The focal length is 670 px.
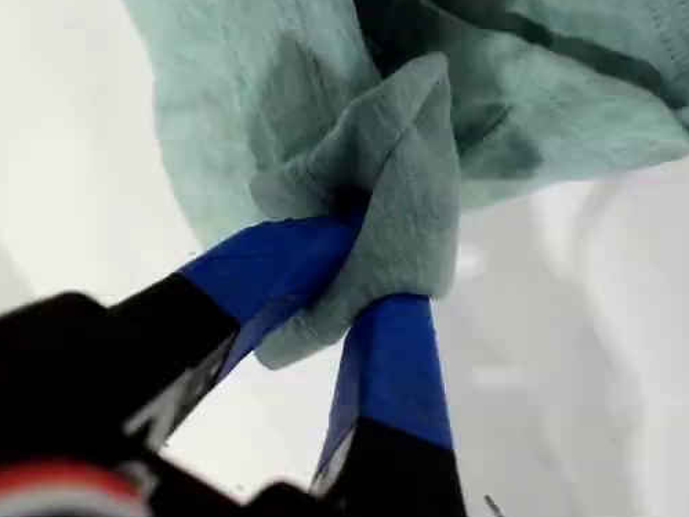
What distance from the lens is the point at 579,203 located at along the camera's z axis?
0.601 ft

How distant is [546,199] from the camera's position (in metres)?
0.186

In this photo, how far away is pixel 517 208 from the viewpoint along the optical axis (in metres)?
0.191

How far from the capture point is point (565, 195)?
184mm

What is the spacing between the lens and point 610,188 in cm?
17.8

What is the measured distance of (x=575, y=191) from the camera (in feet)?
0.597
